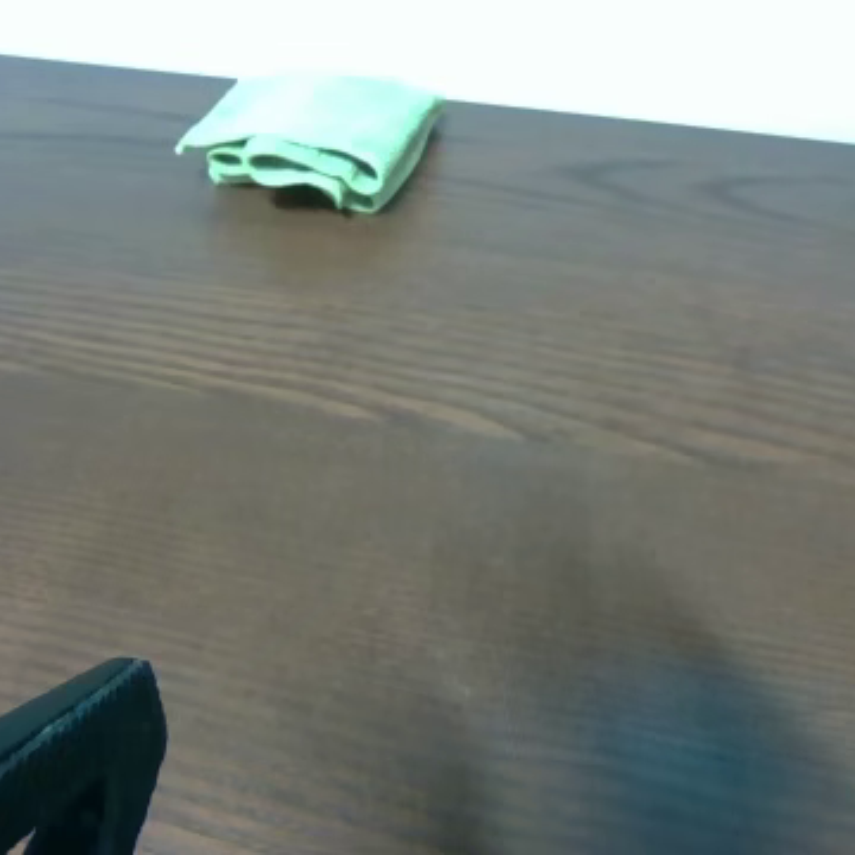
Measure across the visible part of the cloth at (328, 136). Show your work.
True size: about 13.0 cm
Endpoints: (210, 112), (419, 156)
Size in pixels = sqrt((419 - 210)^2 + (156 - 112)^2) = 214 px
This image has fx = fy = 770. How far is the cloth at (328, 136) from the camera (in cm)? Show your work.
Depth = focal length * true size / size in pixels = 770 * 13.0 / 214 = 46.8 cm
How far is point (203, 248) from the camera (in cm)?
42.0
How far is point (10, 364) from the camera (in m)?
0.343
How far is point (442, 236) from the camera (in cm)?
44.0
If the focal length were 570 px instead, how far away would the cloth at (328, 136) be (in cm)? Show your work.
Depth = focal length * true size / size in pixels = 570 * 13.0 / 214 = 34.6 cm
